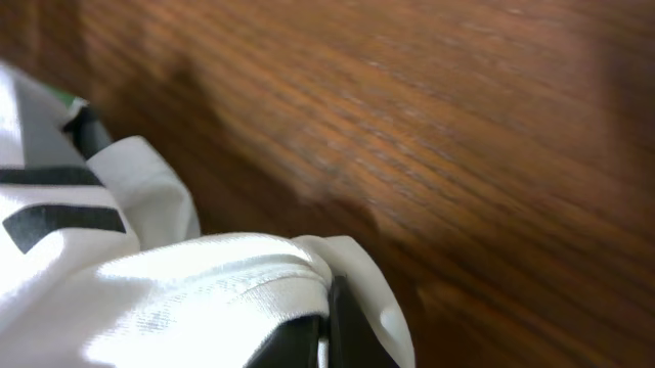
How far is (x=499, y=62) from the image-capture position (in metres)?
0.101

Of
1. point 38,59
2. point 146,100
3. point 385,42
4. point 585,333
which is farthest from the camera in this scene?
point 38,59

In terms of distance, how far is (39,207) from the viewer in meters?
0.092

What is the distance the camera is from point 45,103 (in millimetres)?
116

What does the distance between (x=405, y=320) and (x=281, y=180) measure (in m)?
0.061

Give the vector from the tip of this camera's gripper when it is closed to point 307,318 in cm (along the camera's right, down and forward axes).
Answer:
(-0.3, -0.6, -2.5)

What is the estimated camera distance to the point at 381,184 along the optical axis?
0.108m

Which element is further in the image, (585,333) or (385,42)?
(385,42)

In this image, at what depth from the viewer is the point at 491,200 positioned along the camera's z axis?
98 mm

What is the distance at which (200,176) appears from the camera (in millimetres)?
127

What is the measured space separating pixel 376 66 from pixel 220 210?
75 millimetres

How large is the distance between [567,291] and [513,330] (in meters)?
0.018

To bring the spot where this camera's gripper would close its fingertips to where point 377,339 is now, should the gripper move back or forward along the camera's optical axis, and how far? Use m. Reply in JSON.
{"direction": "back", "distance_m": 0.033}

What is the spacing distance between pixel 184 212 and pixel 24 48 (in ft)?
0.432

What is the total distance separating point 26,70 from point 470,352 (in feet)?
0.734

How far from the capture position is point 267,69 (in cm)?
12.3

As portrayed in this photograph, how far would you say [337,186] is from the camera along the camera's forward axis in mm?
112

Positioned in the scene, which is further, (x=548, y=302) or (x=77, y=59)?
(x=77, y=59)

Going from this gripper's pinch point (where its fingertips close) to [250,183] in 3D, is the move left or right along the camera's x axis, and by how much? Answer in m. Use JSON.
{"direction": "left", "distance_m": 0.027}

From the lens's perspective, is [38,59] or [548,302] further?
[38,59]

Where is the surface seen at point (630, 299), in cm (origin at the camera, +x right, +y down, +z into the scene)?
(8.1, 3.1, 8.7)

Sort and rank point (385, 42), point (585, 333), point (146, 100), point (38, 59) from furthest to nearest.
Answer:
1. point (38, 59)
2. point (146, 100)
3. point (385, 42)
4. point (585, 333)

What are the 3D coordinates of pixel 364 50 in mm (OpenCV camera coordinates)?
(14, -45, 114)

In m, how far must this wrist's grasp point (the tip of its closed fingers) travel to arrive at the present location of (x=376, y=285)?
0.016

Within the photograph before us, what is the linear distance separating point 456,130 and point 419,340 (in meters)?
0.065

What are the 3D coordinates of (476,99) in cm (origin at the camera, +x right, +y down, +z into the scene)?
(4.7, -2.6, 10.2)

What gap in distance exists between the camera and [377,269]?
0.334 feet
